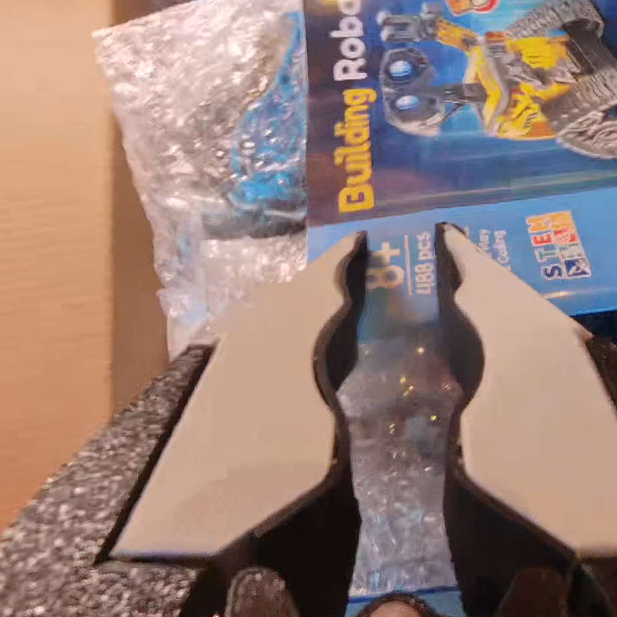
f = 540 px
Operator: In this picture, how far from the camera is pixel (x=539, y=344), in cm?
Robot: The depth is 9 centimeters.
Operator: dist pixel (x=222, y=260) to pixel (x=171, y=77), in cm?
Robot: Roughly 8 centimeters in a straight line.
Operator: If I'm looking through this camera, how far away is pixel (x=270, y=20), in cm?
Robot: Estimated at 20 centimeters.
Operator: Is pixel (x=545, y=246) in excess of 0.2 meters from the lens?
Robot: no
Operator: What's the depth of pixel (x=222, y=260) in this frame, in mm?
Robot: I'd say 186 millimeters.
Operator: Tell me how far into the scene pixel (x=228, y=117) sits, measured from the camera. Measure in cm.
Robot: It's roughly 20 centimeters from the lens.
